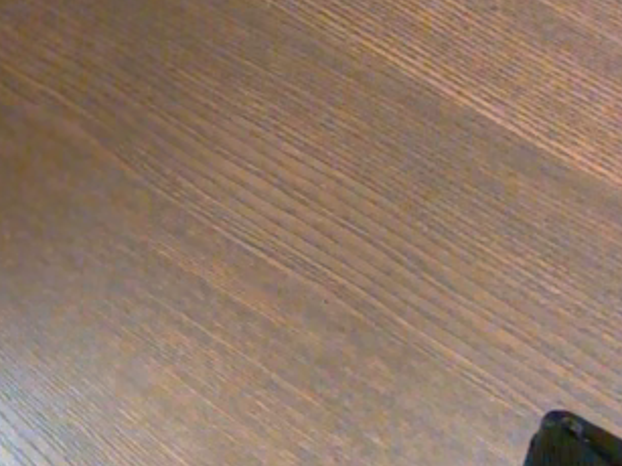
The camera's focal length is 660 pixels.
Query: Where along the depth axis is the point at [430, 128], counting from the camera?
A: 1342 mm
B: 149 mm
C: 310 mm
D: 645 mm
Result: C
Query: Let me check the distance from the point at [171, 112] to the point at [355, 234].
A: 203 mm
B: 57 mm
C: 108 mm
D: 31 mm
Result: C
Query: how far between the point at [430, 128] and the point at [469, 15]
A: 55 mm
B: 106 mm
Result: A
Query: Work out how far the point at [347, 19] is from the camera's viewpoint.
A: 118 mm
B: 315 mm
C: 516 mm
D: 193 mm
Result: B
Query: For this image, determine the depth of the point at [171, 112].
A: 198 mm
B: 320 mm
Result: B
